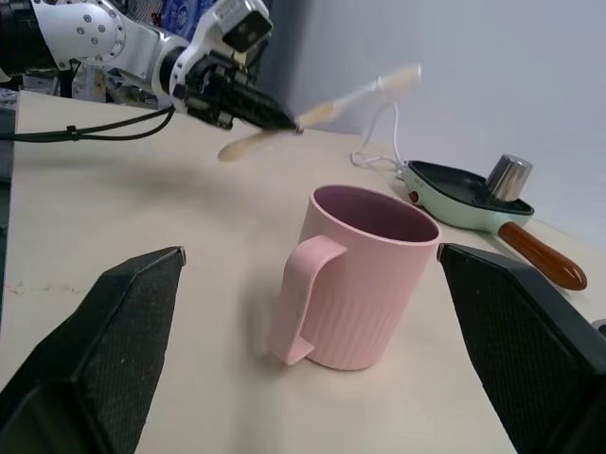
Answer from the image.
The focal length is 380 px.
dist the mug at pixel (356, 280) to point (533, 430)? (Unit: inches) Somewhere around 5.4 inches.
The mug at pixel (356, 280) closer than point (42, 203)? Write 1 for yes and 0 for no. 1
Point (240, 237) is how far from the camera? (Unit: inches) 14.0 inches or so.
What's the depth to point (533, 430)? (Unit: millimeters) Approximately 65 millimeters.
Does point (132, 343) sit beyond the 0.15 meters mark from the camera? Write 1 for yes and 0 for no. 0
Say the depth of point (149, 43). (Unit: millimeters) That's 337 millimeters.
